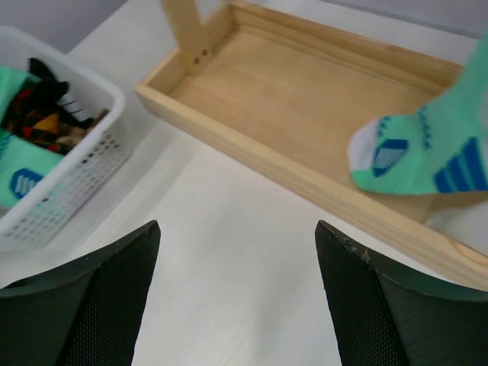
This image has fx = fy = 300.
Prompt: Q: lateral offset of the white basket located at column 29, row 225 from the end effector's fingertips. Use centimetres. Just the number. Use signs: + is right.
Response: -24.9

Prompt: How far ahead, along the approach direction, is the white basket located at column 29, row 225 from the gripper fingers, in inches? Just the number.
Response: 4.3

